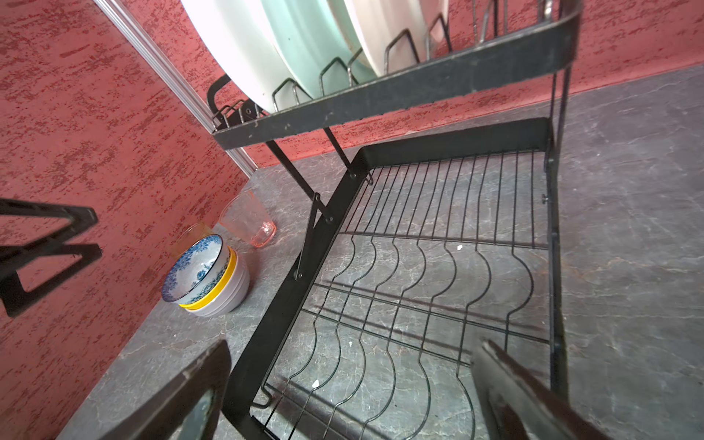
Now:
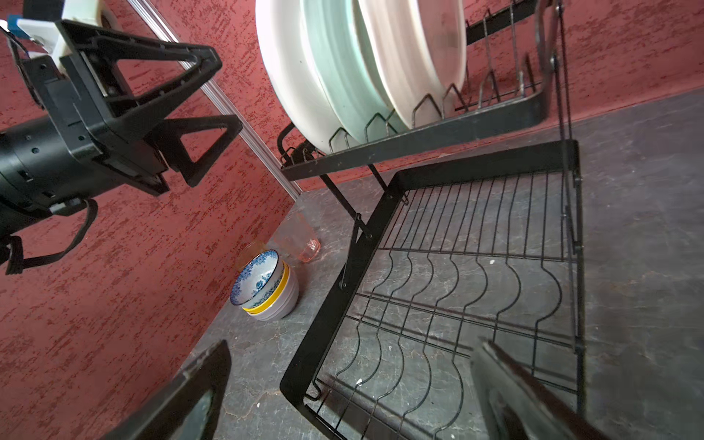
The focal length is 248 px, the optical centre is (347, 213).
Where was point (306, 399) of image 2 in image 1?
[253, 408]
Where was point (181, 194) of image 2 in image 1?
[99, 165]
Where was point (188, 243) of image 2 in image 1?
[111, 226]
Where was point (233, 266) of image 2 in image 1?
[173, 252]
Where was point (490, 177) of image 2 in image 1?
[459, 156]
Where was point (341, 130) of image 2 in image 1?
[289, 81]
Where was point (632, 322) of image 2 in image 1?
[599, 311]
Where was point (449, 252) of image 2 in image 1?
[416, 237]
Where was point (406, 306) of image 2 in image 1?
[369, 297]
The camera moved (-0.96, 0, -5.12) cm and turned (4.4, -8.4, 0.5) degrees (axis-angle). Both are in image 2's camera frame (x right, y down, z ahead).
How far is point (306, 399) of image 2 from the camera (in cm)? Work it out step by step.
Same point in image 1: (253, 408)
Lens distortion: small, but non-square pixels can throw off triangulation
Depth ~ 33.5 cm
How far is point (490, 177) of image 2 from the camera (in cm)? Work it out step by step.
Same point in image 1: (459, 156)
Lens distortion: small
Corrected for the turn = (459, 156) rotated by (-4.4, 8.4, -0.5) degrees = (504, 171)
Parallax in x = 504 - 490 = 14 px
Pixels from centre = 504 - 347 = 157 px
Depth = (focal length * move right - pixels from centre * move ahead) / parallax = (248 * (-0.96) - 157 * (-5.12)) / 14 = (-238.08 - (-803.84)) / 14 = 565.76 / 14 = 40.4 cm
